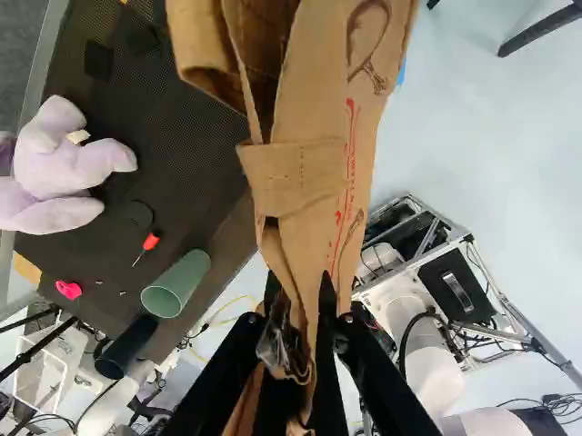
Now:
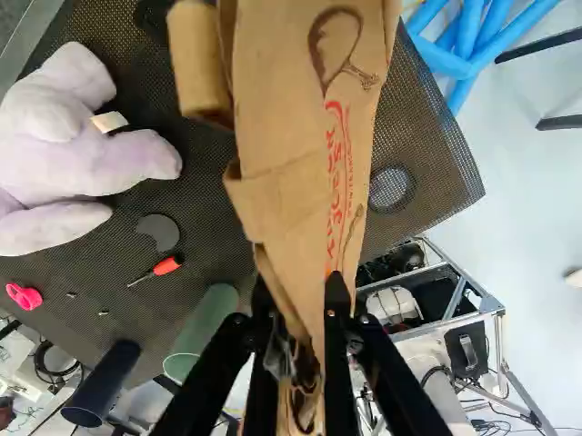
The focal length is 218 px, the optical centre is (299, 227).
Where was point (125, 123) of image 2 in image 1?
[89, 135]
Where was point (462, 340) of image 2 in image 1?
[446, 279]
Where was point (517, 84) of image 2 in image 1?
[461, 22]
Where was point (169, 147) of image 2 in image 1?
[124, 148]
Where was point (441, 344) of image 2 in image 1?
[417, 282]
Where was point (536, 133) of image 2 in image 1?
[499, 60]
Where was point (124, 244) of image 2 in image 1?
[121, 232]
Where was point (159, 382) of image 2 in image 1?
hidden
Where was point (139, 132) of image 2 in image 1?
[101, 140]
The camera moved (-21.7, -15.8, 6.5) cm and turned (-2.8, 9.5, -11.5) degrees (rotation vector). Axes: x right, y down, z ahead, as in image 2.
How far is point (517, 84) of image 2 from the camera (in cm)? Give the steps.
Same point in image 1: (461, 22)
Lens distortion: too large to triangulate
Depth ≈ 83.0 cm
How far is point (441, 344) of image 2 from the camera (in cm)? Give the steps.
Same point in image 1: (417, 282)
Lens distortion: small
Without the rotation = (417, 282) rotated by (2.8, -9.5, 11.5) degrees = (362, 285)
Shift in x = 362 − 441 = -79 px
Pixels from centre = 362 − 299 = 63 px
Depth = (focal length × move right − pixels from centre × move ahead) / shift = (218 × (-21.7) − 63 × 6.5) / (-79) = (-4730.6 − 409.5) / (-79) = -5140.1 / (-79) = 65.1 cm
